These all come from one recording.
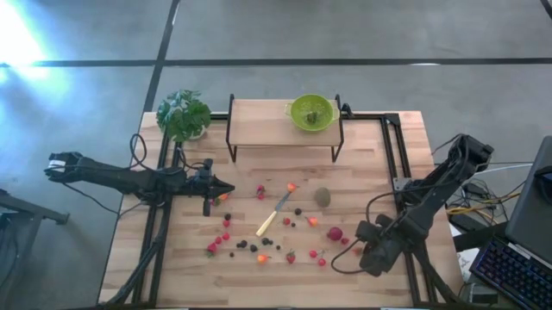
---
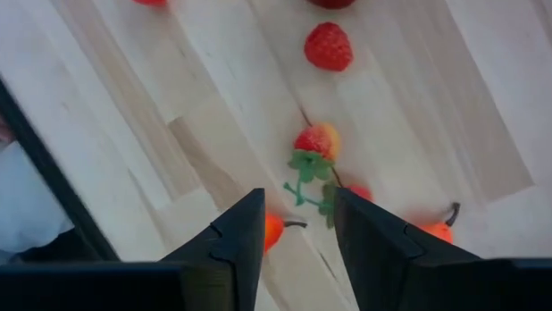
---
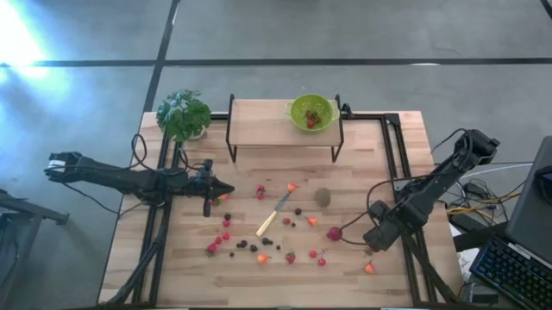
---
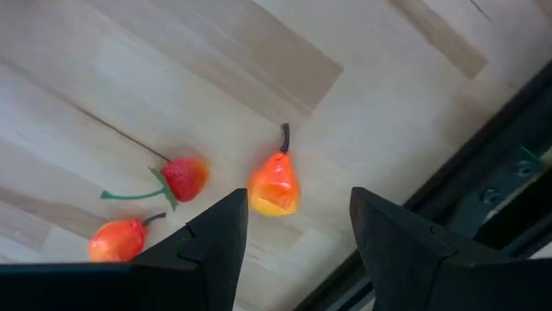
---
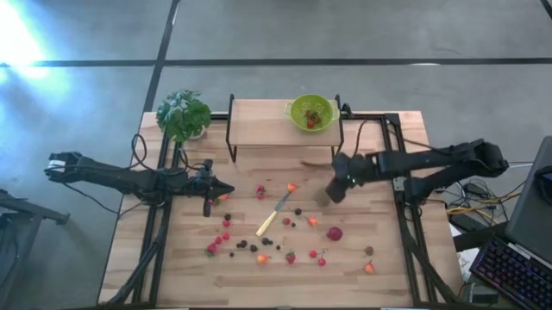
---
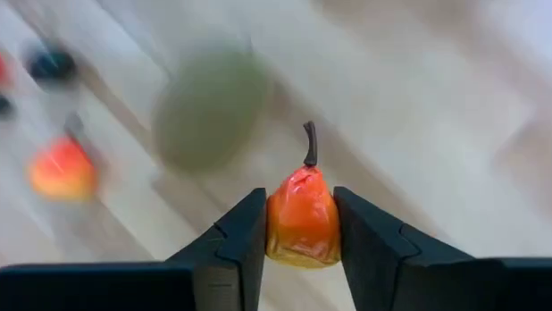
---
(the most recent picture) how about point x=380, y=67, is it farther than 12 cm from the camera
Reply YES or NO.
YES
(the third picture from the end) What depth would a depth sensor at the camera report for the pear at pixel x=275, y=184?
It's about 14.5 cm away.
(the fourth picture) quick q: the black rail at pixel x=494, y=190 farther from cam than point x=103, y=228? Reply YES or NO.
NO
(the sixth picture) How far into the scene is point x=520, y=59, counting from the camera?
Depth: 15.4 cm.
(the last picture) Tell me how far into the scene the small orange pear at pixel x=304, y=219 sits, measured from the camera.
9.0 cm from the camera.
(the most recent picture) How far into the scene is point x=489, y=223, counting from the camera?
Estimated at 15.6 cm.
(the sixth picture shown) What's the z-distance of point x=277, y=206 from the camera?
It's about 9.4 cm away.
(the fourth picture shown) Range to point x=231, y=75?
Point x=231, y=75 sits about 14.4 cm away.
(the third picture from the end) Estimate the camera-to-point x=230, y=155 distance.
16.3 cm, roughly.
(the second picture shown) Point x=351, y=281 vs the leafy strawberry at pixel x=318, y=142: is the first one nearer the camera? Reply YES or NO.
YES
